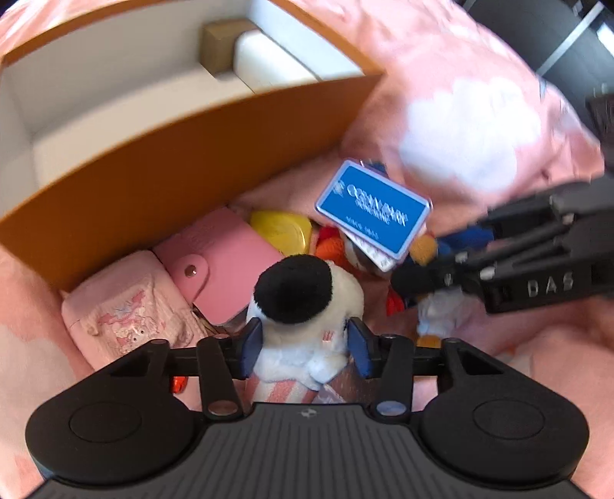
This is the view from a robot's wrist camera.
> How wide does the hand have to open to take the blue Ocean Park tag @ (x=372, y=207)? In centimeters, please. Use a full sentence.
The blue Ocean Park tag @ (x=372, y=207) is approximately 4.2 centimeters in width.
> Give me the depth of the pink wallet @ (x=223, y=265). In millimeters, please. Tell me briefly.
The pink wallet @ (x=223, y=265) is at a depth of 207 millimeters.
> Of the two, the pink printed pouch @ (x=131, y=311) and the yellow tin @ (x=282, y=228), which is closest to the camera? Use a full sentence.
Looking at the pink printed pouch @ (x=131, y=311) and the yellow tin @ (x=282, y=228), what sits nearer the lens is the pink printed pouch.
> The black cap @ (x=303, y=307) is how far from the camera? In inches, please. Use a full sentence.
Along the camera's viewing axis, the black cap @ (x=303, y=307) is 5.3 inches out.
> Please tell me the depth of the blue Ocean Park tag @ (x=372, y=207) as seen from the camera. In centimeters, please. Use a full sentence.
Along the camera's viewing axis, the blue Ocean Park tag @ (x=372, y=207) is 16.0 centimeters out.
